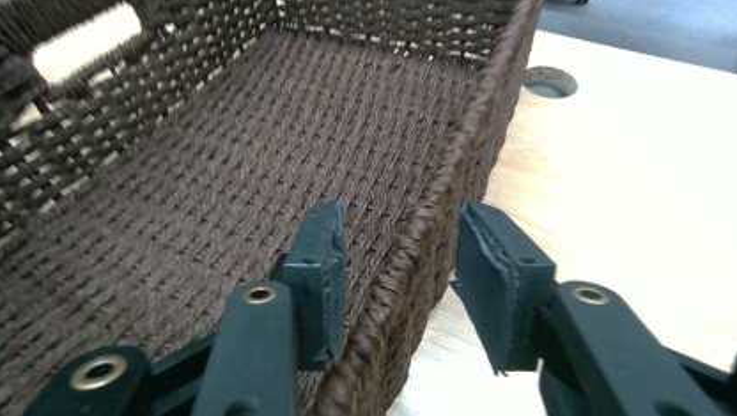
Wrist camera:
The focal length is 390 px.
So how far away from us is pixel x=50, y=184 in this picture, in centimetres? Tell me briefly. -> 25.2 cm.
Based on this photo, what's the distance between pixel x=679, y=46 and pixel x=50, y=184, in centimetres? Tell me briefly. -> Estimated: 184.3 cm.
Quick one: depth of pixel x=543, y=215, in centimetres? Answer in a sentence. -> I'd say 25.2 cm.
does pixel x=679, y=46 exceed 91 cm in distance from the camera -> Yes.
